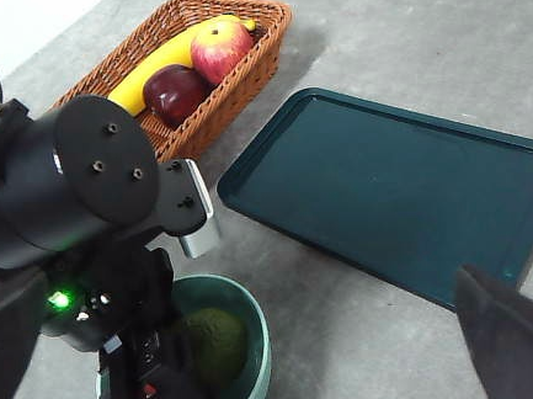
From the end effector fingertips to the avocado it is 26.3 centimeters.
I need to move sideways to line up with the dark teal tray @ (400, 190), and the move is 12.6 centimeters to the right.
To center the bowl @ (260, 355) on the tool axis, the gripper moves 0.7 centimeters to the right and 19.2 centimeters down.
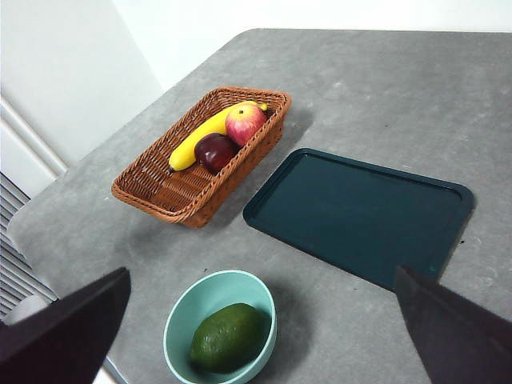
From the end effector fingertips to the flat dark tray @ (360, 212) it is 36.7 centimeters.
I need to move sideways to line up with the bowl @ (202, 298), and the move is 7.0 centimeters to the left.
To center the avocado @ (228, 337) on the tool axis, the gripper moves 3.4 centimeters to the left and 19.4 centimeters down.
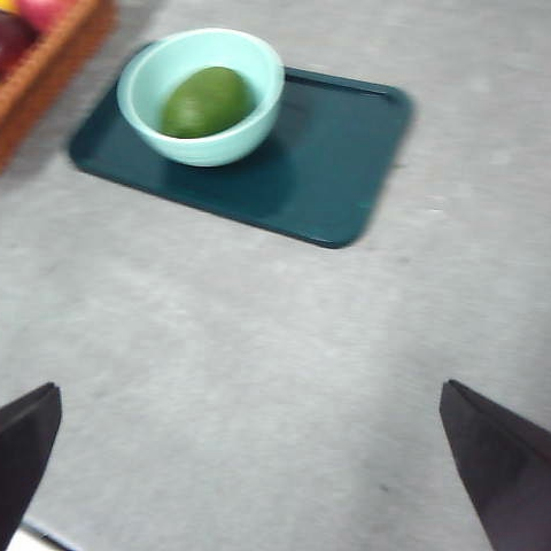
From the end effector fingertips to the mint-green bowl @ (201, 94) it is 31.7 centimeters.
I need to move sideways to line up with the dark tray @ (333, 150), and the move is 6.7 centimeters to the right.
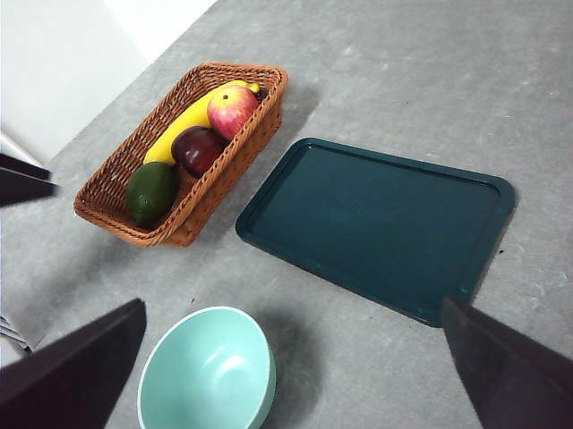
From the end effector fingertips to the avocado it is 42.8 centimeters.
